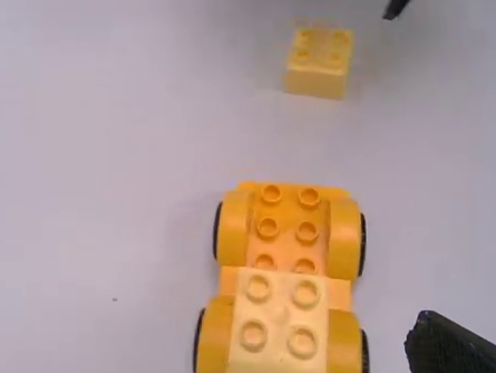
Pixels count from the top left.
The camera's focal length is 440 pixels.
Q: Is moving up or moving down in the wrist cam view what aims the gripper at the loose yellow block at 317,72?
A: up
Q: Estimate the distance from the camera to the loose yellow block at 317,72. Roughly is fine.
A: approximately 228mm
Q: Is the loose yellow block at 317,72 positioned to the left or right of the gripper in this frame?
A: right
